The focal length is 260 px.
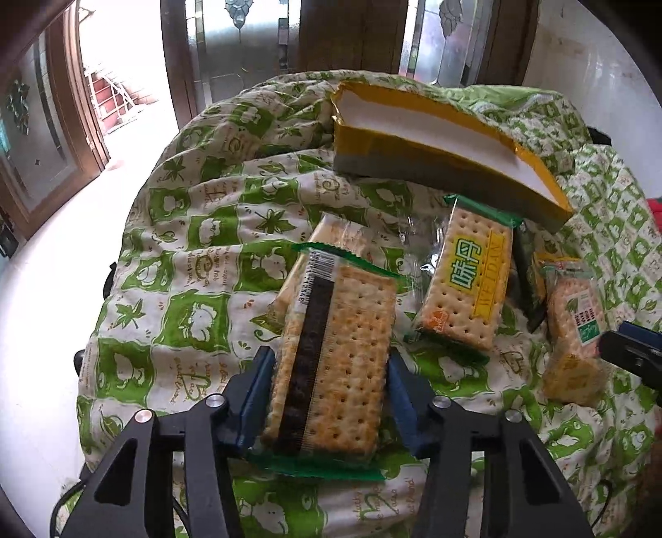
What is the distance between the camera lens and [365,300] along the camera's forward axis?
118mm

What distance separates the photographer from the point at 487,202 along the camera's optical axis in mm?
196

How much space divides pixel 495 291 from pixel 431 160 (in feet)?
0.375

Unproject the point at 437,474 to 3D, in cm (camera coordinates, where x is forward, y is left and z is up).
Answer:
(4.6, -2.8, -4.7)

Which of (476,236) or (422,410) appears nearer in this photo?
(422,410)

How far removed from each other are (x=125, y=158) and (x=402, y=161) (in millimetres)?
1949

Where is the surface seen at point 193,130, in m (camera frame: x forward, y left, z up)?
(0.193, 0.133, 0.154)

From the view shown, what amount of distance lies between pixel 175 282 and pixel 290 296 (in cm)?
8.2

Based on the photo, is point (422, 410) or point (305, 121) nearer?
point (422, 410)

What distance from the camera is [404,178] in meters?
0.194

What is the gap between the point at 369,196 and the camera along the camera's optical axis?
0.188 meters

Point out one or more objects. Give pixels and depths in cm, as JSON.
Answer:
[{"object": "yellow-rimmed tray", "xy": [414, 154], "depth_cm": 17.0}, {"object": "cracker pack", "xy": [332, 356], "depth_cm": 10.3}, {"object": "green-and-white quilt", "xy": [186, 289], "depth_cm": 14.0}]

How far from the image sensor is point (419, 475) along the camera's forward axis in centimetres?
8.6

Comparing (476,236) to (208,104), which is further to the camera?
(208,104)

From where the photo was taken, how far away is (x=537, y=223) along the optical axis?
7.80 inches

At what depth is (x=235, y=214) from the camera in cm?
17.0

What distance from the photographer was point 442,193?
0.189 metres

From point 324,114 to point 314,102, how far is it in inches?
1.05
